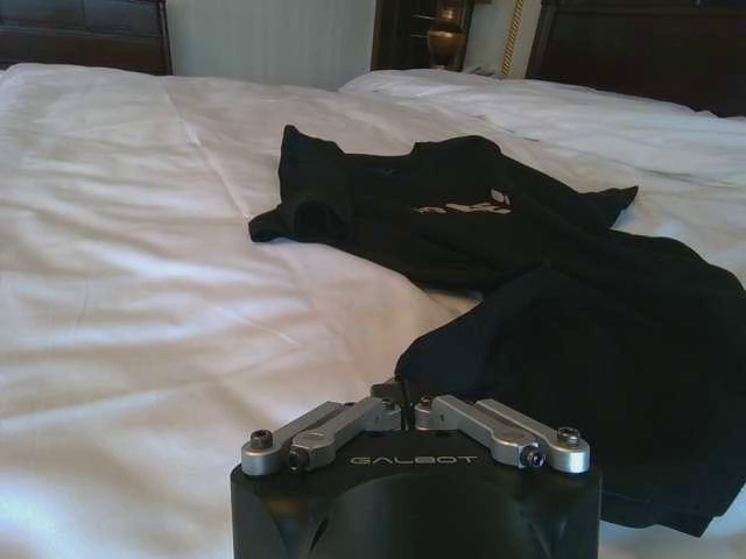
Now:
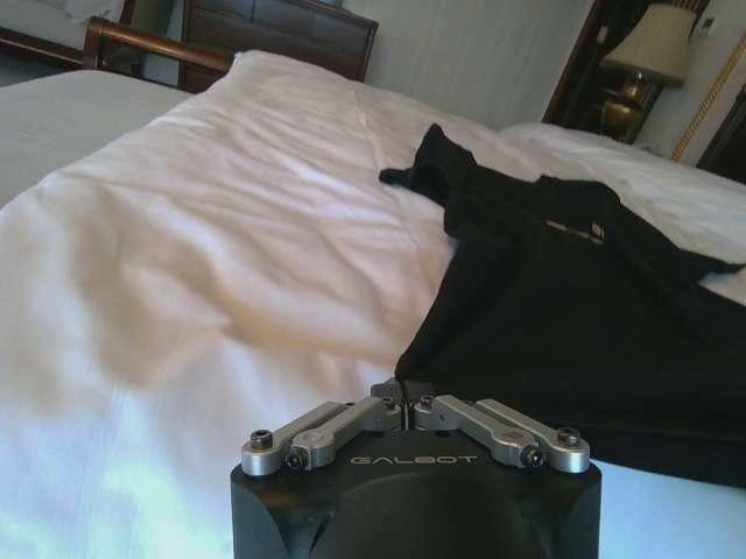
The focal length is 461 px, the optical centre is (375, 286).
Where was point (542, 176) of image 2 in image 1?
[416, 144]
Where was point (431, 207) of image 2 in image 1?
[333, 258]
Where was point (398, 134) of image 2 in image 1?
[242, 143]
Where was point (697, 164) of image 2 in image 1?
[526, 74]
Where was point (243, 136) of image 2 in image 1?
[34, 232]
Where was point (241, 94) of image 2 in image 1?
[15, 148]
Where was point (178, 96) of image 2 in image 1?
out of view
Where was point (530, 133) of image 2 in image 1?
[372, 84]
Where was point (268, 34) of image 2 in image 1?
[31, 32]
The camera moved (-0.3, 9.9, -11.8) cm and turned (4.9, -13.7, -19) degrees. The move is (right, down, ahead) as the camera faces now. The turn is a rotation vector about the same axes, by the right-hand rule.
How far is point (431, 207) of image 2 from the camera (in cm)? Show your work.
In image 1: (333, 258)
Lens distortion: small
Corrected for the turn = (333, 258) rotated by (-4.9, 13.7, 19) degrees = (447, 303)
Shift in y = 303 - 207 = 96 px
Pixels from centre = 303 - 286 = 17 px
Depth = (focal length · move down - pixels from centre · move ahead) / shift = (461 · 9.9 - 17 · (-11.8)) / 96 = (4563.9 - (-200.6)) / 96 = 4764.5 / 96 = 49.6 cm
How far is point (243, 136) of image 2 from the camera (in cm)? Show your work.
In image 1: (34, 232)
Lens distortion: small
Corrected for the turn = (34, 232) rotated by (-4.9, 13.7, 19) degrees = (207, 199)
Shift in y = 199 - 136 = 63 px
Pixels from centre = 199 - 286 = -87 px
Depth = (focal length · move down - pixels from centre · move ahead) / shift = (461 · 9.9 - (-87) · (-11.8)) / 63 = (4563.9 - 1026.6) / 63 = 3537.3 / 63 = 56.1 cm
